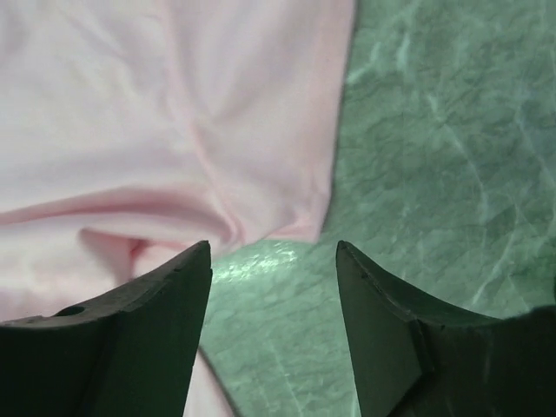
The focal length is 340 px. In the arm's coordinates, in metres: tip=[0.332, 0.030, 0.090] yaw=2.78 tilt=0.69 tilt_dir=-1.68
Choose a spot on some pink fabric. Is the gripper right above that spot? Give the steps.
Pink fabric: pixel (167, 125)
Spot straight below the gripper: (302, 210)
Offset right in the picture ~ -0.091 m
Offset up in the picture ~ 0.055 m
Picture right, in the arm's axes = (cos(yaw), sin(yaw)) = (cos(2.78), sin(2.78)) = (-0.935, 0.354)
Picture up, in the arm's axes = (-sin(yaw), cos(yaw)) = (-0.354, -0.935)
Move = offset right * picture right + offset up * picture up = -0.091 * (-0.935, 0.354) + 0.055 * (-0.354, -0.935) = (0.066, -0.084) m
Goal = tip + move = (0.332, 0.030) + (0.066, -0.084) = (0.398, -0.054) m
Length of the move = sqrt(0.066**2 + (-0.084)**2) = 0.107 m
Lined up (within 0.02 m)? 0.107 >= 0.02, so no
